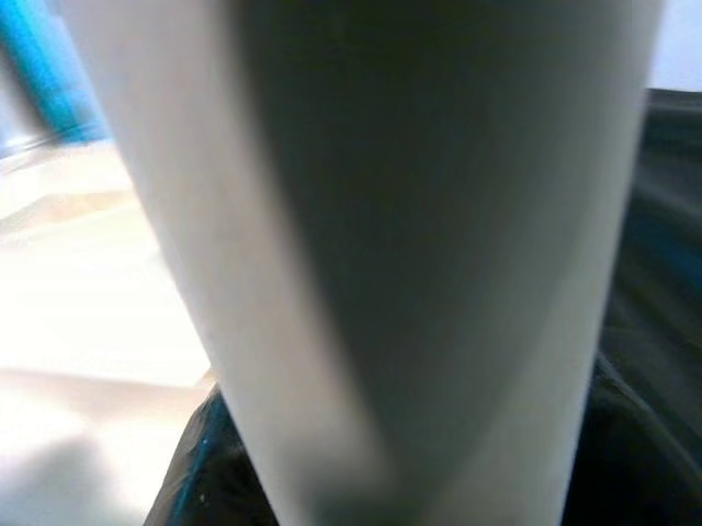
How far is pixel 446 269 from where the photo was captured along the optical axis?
4.9 centimetres

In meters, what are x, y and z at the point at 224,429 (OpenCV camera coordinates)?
(-0.018, 0.025, 0.065)

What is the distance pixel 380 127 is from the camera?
43mm

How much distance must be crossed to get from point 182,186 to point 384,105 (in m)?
0.026

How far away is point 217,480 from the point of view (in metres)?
0.059

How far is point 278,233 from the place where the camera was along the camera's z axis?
0.159 feet

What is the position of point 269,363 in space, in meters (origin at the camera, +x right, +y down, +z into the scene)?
(-0.010, 0.014, 0.057)

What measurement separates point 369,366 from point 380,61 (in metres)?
0.033

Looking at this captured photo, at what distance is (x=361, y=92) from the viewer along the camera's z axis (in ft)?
0.137

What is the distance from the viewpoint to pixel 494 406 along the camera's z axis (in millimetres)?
58

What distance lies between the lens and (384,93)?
4.2 cm

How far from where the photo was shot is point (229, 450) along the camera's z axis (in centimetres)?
6.3

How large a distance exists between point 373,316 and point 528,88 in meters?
0.030

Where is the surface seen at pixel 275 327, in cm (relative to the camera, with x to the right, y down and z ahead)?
(-0.9, 0.8, 5.4)

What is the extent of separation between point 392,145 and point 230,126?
17mm

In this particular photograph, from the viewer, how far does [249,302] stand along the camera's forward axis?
5.4 cm

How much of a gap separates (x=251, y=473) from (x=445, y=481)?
0.027 meters

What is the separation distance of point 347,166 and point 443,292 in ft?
0.059
